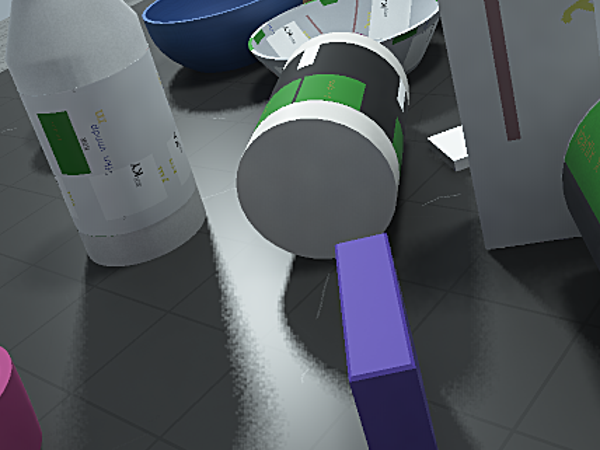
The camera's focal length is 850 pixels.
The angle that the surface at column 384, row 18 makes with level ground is 57 deg.
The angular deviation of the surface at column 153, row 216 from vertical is 0 deg.
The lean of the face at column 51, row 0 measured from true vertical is 28 deg.
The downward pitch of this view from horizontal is 29 deg.
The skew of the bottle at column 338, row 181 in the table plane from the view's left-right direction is 80 deg.
